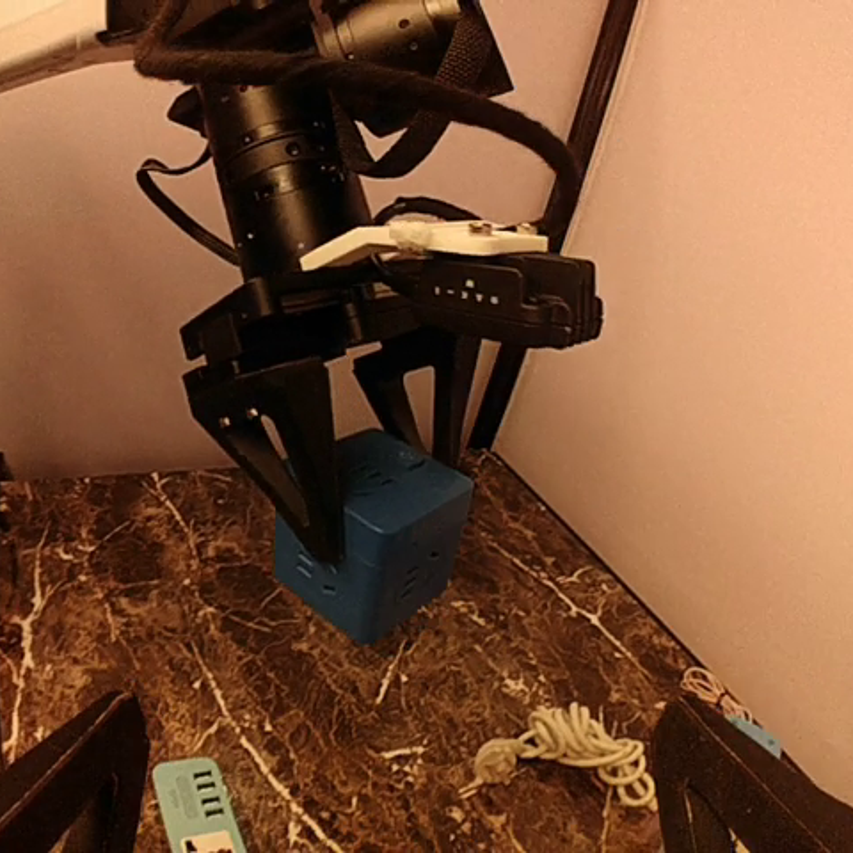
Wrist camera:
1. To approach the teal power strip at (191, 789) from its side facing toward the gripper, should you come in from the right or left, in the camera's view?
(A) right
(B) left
(A)
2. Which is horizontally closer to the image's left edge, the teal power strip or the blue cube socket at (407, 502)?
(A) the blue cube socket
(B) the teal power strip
(B)
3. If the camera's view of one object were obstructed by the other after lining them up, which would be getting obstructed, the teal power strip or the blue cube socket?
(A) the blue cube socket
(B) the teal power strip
(B)
